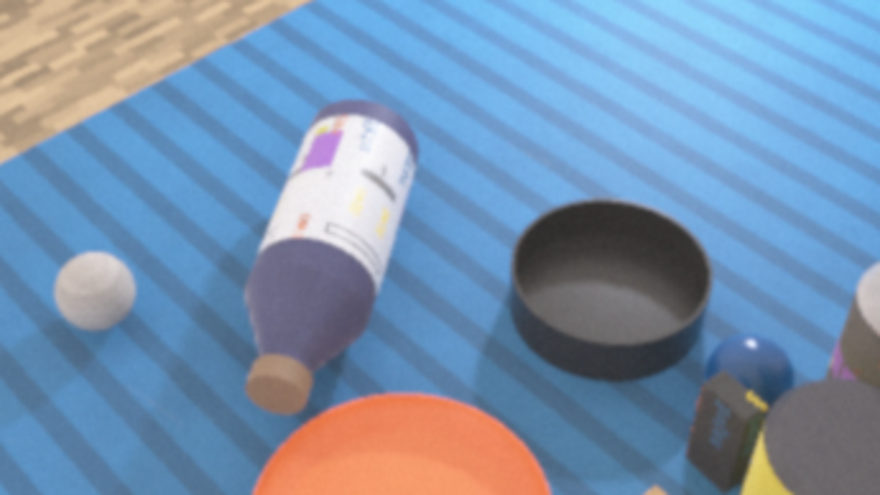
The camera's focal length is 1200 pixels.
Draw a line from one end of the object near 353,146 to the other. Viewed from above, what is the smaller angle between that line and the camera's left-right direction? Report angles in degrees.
79

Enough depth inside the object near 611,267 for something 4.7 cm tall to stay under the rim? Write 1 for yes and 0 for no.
0

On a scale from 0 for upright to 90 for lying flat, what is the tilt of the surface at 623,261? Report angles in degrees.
90

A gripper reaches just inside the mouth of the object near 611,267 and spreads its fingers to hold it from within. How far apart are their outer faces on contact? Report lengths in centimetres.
10.1

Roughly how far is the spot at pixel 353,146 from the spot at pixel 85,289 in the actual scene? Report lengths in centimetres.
16.1

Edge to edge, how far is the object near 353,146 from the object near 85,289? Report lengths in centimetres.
6.6

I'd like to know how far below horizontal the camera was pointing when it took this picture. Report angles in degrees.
46

